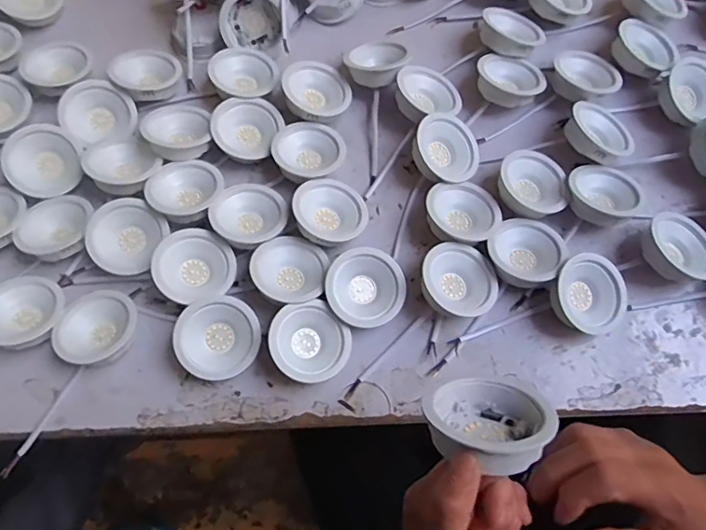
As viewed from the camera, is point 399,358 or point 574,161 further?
point 574,161

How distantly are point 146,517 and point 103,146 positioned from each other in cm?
94.7

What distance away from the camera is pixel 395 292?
19.14 inches

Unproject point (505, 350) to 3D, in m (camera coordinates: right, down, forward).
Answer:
(0.141, 0.079, 0.484)

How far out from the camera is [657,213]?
1.713 feet

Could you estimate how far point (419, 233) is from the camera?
522mm

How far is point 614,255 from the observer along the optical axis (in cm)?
52.0

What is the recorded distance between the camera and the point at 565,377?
1.571ft

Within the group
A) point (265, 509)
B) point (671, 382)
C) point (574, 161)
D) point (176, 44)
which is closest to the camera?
point (671, 382)

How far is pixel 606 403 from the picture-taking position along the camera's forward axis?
1.550 feet

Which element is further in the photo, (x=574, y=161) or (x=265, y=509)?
(x=265, y=509)

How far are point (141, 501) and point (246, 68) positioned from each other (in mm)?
1014

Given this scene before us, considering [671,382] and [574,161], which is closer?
[671,382]

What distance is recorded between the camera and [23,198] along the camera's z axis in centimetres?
53.2

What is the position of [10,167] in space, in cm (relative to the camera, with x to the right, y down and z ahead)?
(-33.6, -9.6, 52.9)

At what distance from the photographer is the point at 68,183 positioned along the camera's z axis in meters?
0.559

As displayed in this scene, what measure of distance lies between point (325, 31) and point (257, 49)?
0.276ft

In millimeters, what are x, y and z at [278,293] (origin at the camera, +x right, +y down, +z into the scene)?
(-66, 25, 473)

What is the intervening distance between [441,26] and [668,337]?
41.3cm

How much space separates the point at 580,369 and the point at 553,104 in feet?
0.910

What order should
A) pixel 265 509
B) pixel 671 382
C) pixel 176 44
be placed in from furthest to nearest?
pixel 265 509 → pixel 176 44 → pixel 671 382

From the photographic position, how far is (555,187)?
521 mm

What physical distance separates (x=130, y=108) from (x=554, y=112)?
0.449 metres
